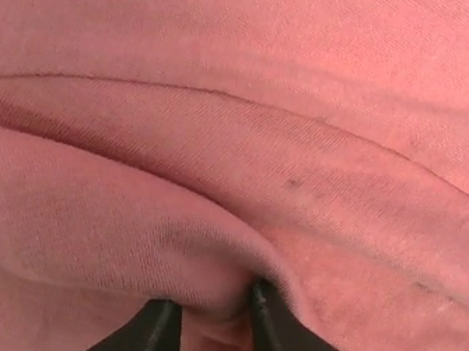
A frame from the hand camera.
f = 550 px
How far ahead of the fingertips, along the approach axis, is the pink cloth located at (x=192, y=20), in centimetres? 3.9 centimetres
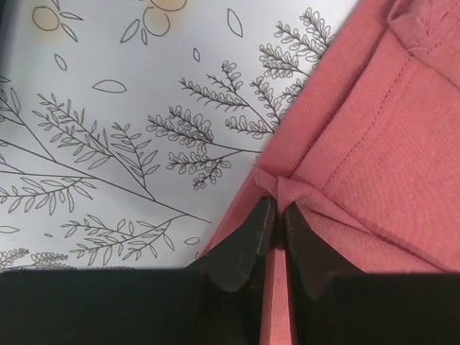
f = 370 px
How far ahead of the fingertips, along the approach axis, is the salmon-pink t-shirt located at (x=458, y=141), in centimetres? 2.2 centimetres
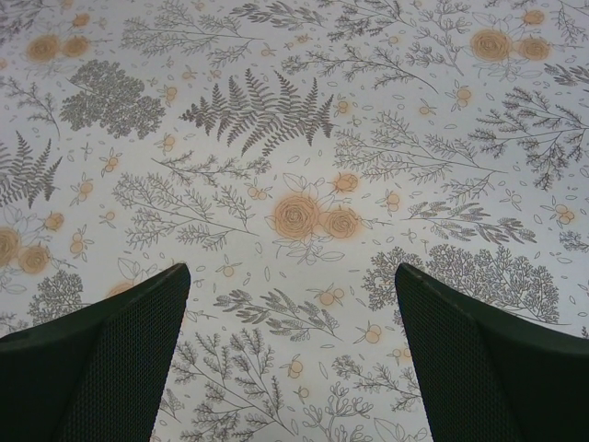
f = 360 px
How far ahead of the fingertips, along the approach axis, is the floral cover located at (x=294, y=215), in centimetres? 13.6 centimetres
